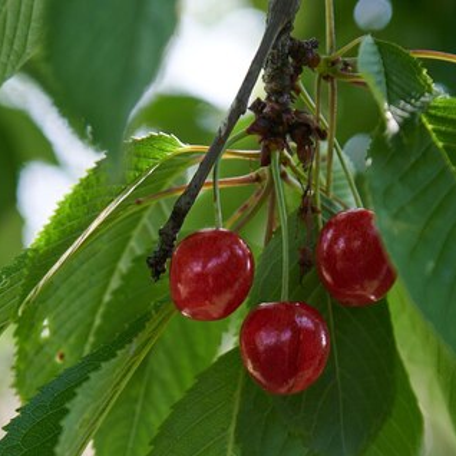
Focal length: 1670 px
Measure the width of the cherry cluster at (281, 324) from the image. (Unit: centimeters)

5

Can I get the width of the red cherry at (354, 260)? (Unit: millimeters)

20

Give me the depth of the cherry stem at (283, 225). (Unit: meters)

0.36

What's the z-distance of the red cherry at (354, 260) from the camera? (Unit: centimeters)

35

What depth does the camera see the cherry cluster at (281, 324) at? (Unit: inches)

14

